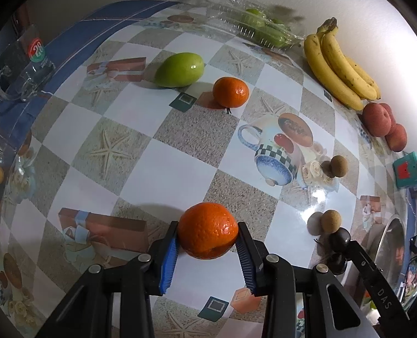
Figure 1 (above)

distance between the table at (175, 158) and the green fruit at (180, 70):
8.8 centimeters.
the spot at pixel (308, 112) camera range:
19.5 centimeters.
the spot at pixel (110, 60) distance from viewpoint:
17.4 centimeters.
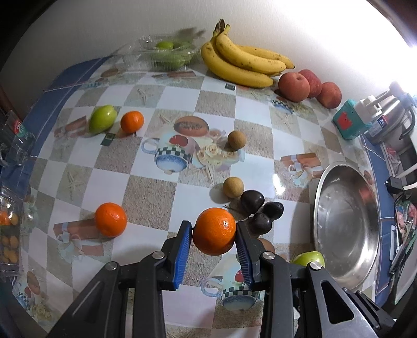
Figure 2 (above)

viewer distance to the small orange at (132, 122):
19.4 centimeters.
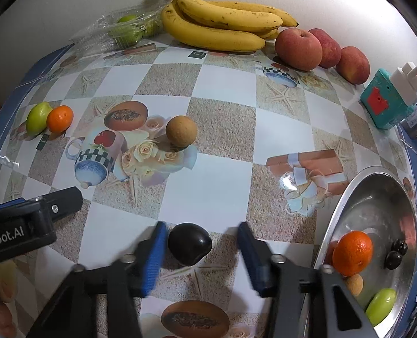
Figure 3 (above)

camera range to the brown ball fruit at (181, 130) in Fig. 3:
13.1 centimeters.
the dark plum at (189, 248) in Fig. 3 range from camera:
10.0 centimeters.
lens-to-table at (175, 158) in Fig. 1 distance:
14.9 centimeters.
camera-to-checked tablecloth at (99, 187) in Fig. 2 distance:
18.2 centimeters.
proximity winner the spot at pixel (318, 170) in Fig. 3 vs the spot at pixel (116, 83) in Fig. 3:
The spot at pixel (318, 170) in Fig. 3.
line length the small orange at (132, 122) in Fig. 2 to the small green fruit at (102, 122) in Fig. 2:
5.6 centimeters.
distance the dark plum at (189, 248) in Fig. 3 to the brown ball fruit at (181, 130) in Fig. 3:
8.6 centimeters.
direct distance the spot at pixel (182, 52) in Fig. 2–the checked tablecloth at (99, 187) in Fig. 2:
29.6 centimeters.
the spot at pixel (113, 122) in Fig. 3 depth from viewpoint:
15.9 centimeters.
